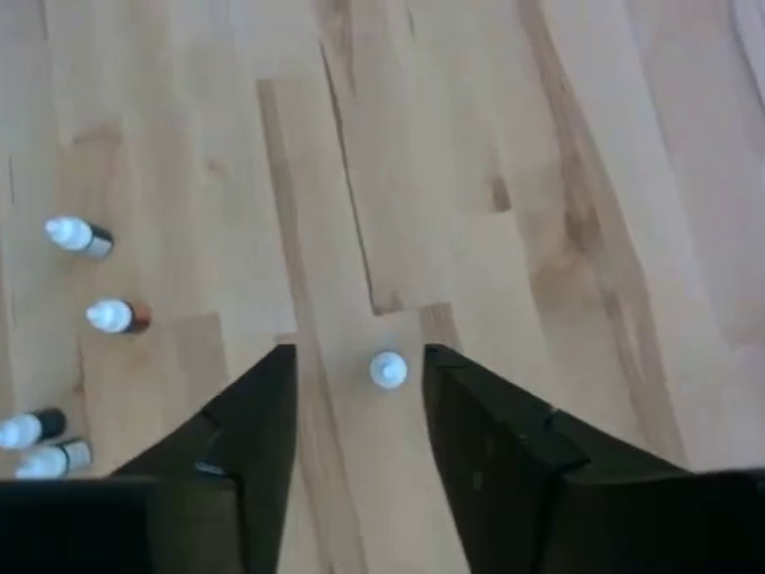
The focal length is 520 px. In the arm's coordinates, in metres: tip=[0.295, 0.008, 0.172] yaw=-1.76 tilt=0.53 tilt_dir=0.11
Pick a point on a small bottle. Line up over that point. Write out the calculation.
Small bottle: pixel (77, 236)
Where the gripper would land: (392, 368)
Error right in the picture ≈ -0.169 m
Error up in the picture ≈ 0.069 m
Picture right, in the arm's axes = (cos(yaw), sin(yaw)) = (cos(-1.76), sin(-1.76)) = (-0.188, -0.982)
Picture up, in the arm's axes = (-sin(yaw), cos(yaw)) = (0.982, -0.188)
Move = error right × picture right + error up × picture up = -0.169 × (-0.188, -0.982) + 0.069 × (0.982, -0.188) = (0.100, 0.153) m
Target = tip + move = (0.295, 0.008) + (0.100, 0.153) = (0.395, 0.161) m
Length of the move = √(0.100² + 0.153²) = 0.183 m
Lined up to begin with (within 0.02 m)? 0.183 ≥ 0.02, so no
